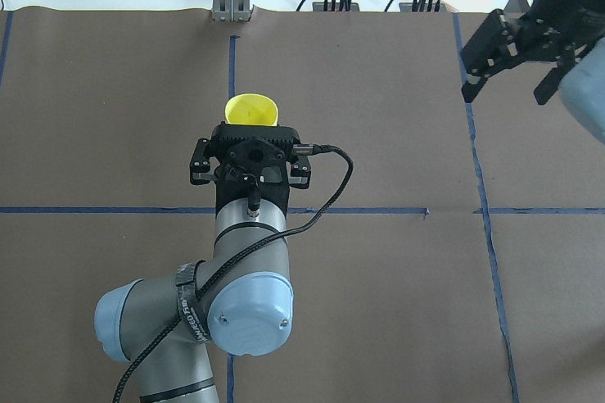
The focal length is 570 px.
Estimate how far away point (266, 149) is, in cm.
55.3
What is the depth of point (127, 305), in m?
0.549
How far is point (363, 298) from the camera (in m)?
0.850
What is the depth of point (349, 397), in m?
0.796
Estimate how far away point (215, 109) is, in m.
0.968
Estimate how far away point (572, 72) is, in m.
0.441
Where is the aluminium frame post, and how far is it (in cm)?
(230, 2), 99.1 cm
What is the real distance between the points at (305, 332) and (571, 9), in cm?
49.2
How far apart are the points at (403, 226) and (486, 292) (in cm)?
15.7
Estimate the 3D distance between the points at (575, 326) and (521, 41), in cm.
45.8
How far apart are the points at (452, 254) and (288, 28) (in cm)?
50.0
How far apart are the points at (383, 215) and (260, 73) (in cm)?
33.1
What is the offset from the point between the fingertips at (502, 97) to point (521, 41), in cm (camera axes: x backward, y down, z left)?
8.8, -2.7, 2.1
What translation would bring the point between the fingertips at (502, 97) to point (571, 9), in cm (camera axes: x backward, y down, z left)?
13.8, -3.4, 0.1
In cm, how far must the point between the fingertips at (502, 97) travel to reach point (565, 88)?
21.8
